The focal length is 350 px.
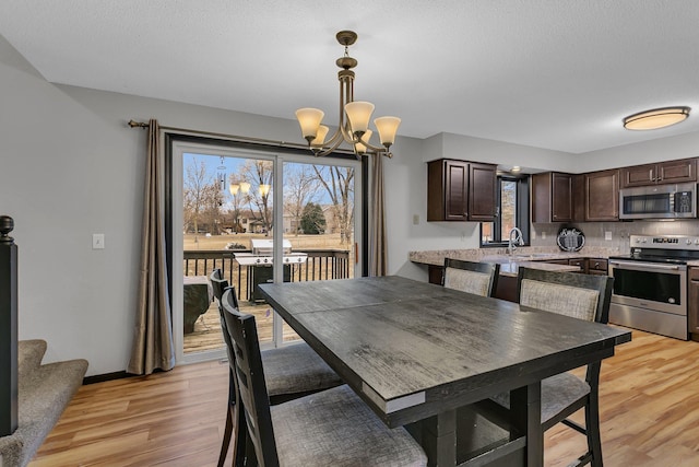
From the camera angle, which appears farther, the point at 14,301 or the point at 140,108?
the point at 140,108

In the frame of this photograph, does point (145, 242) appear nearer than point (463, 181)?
Yes

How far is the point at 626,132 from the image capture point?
4039 millimetres

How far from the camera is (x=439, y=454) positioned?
1.04 meters

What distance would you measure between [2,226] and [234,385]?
128 cm

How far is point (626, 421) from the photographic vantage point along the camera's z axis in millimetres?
2217

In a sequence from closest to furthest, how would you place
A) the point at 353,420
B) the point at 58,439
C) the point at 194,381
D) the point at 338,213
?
the point at 353,420, the point at 58,439, the point at 194,381, the point at 338,213

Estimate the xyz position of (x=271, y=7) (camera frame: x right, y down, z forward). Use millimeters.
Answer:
(-398, -1151, 1780)

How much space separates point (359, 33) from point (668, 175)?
4357 mm

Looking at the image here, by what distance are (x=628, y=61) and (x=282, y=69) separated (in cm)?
235

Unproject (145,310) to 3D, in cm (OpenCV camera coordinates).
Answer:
(-166, 62, 285)

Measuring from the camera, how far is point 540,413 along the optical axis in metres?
1.22

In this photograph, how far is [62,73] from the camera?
2.53 metres

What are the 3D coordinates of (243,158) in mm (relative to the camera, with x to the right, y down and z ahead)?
(-1049, -742, 3443)

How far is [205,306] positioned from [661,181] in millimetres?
5415

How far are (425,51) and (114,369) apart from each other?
337cm

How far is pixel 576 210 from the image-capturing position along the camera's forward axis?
5180 millimetres

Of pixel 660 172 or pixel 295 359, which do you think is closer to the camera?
pixel 295 359

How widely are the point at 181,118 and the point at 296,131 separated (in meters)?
1.05

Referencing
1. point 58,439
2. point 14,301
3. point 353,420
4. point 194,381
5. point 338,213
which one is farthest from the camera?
point 338,213

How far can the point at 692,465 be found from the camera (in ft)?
5.96

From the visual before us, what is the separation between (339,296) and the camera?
78.6 inches

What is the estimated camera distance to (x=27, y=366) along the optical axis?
2.35m
